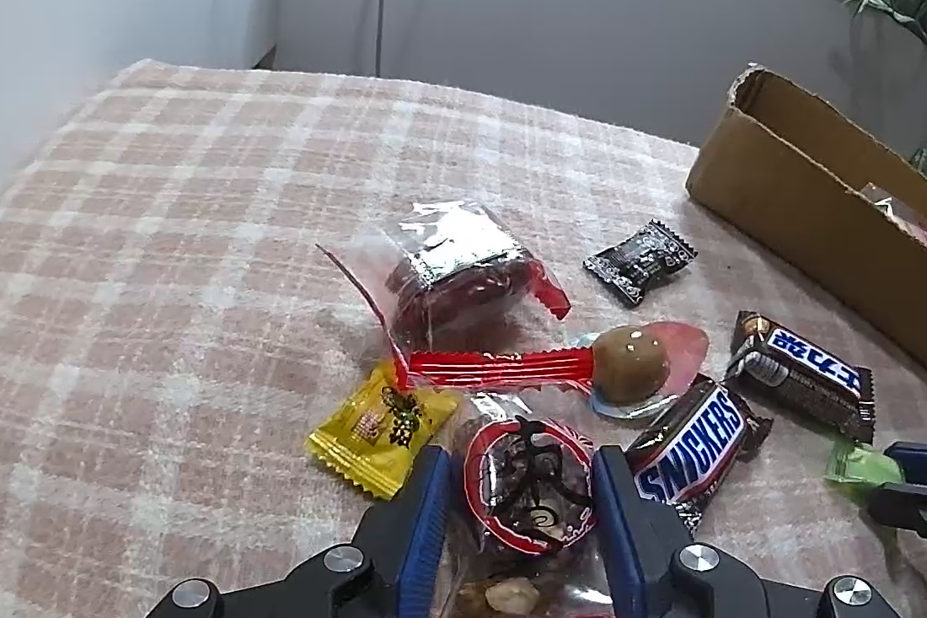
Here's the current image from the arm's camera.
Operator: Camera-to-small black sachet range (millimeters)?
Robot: 215
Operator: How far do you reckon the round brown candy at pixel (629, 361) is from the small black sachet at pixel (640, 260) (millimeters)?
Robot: 64
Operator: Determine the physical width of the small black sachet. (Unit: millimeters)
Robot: 24
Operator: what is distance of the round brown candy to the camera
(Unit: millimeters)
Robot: 167
